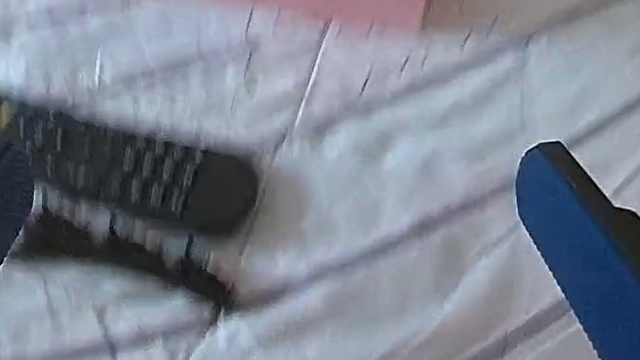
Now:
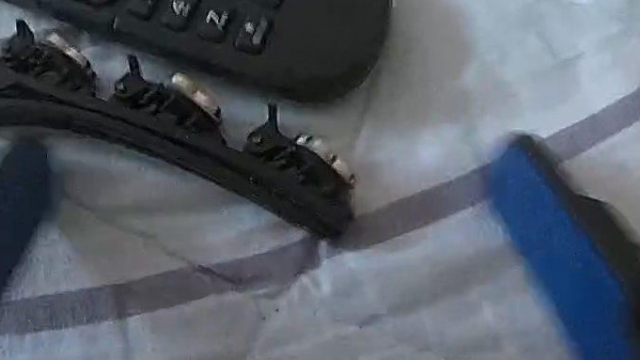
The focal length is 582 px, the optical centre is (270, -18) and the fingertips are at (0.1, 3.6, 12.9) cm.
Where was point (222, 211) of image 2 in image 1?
[163, 298]
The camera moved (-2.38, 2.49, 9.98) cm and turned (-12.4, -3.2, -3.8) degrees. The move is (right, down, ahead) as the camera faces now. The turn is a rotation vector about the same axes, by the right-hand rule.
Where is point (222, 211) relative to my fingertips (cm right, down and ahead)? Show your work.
Match in image 1: (163, 298)
Lens distortion: too large to triangulate
Estimated depth ≈ 10.8 cm
Right of the camera ≈ -0.9 cm
Down from the camera ≈ 4.5 cm
Offset = (right, down, depth) - fingertips = (-0.9, 4.5, 10.8) - (0.1, 3.6, 12.9) = (-1.0, 0.9, -2.1) cm
Between the fingers? yes
